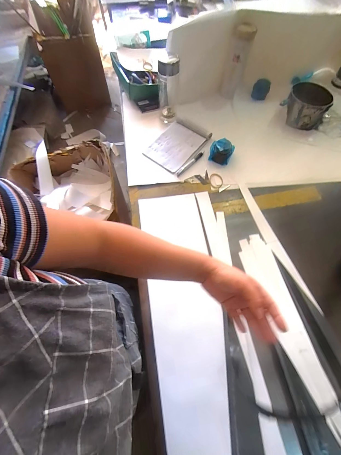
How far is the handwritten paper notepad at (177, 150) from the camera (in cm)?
73.2
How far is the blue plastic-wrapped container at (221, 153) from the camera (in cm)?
69.0
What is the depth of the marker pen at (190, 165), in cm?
69.9
